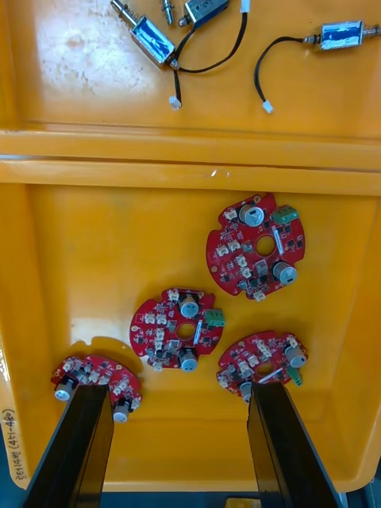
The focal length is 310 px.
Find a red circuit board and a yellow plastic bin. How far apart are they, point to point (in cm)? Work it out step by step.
Red circuit board: pixel (228, 252), depth ≈ 26.0 cm
Yellow plastic bin: pixel (99, 196), depth ≈ 26.1 cm
Offset across the image ≈ 11.7 cm
Depth offset = 26.1 − 26.0 = 0.1 cm
Total distance = √(offset across the image² + depth offset²) = √(11.7² + 0.1²) = 11.7 cm
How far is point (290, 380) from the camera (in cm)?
33.6
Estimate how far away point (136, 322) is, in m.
0.285
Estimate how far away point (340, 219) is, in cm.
27.4
